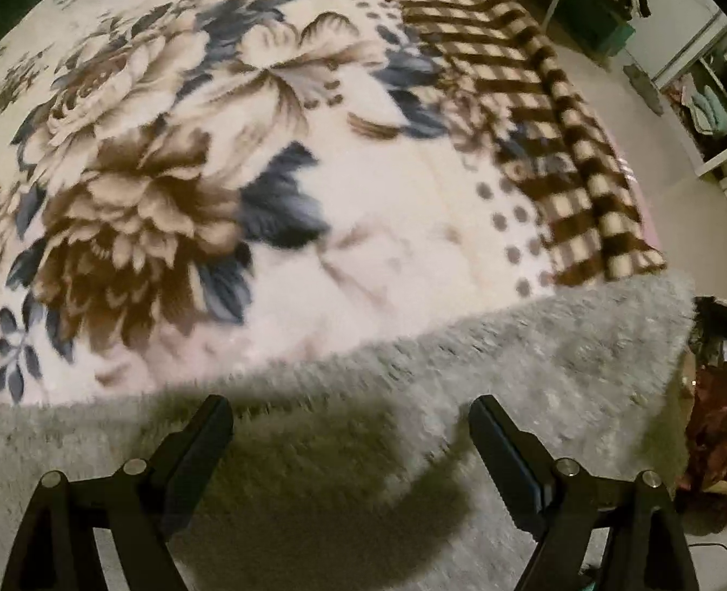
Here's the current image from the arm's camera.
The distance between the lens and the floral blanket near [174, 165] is 0.159 metres.
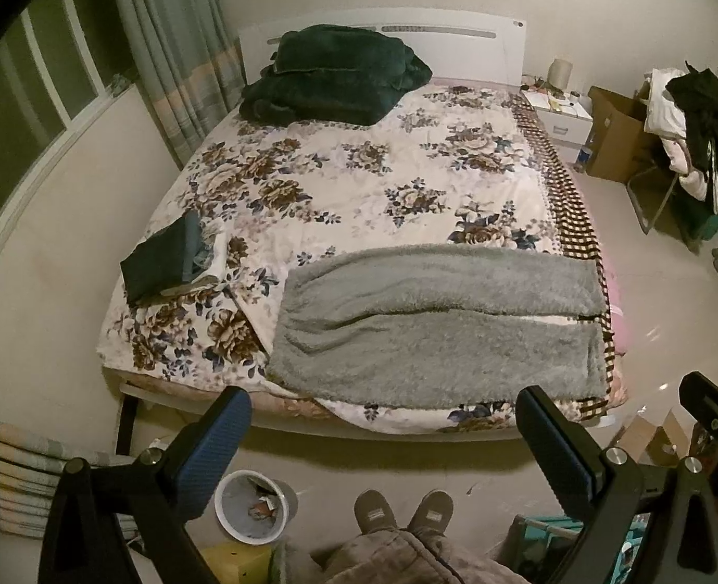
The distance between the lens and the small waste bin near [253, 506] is 0.987 metres.
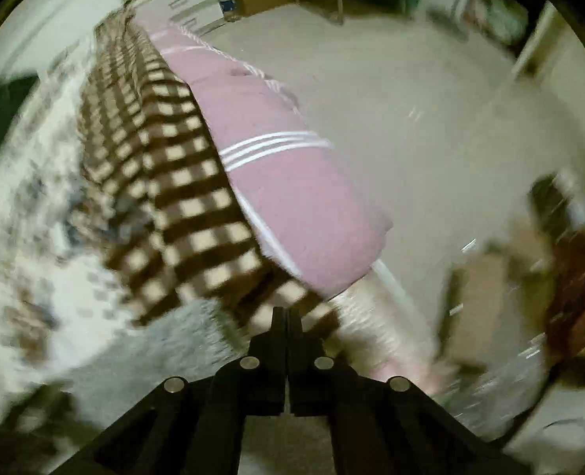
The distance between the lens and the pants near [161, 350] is 0.127 metres.
